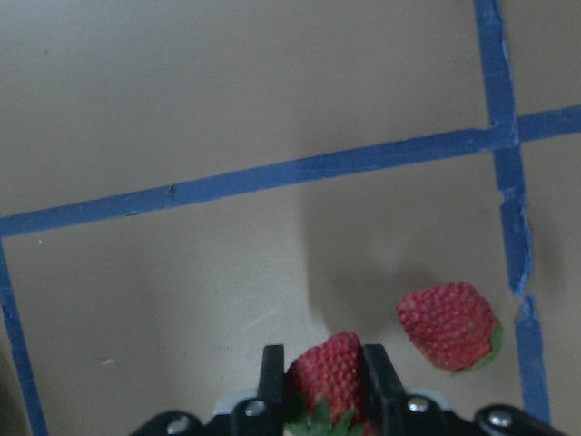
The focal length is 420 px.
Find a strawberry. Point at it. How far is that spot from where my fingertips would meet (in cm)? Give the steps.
Where the fingertips would meet: at (323, 371), depth ~ 16.0 cm
Strawberry: at (448, 322), depth ~ 14.4 cm
Forward = object depth - fingertip depth = 14.4 - 16.0 = -1.6 cm
Right of the fingertips ~ 4.2 cm
Down from the fingertips ~ -2.3 cm
Distance = sqrt(forward**2 + right**2 + down**2) = sqrt((-1.6)**2 + 4.2**2 + (-2.3)**2) = 5.0 cm
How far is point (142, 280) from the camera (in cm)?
19.6
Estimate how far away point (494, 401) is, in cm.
17.2
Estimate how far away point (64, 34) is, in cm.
18.7
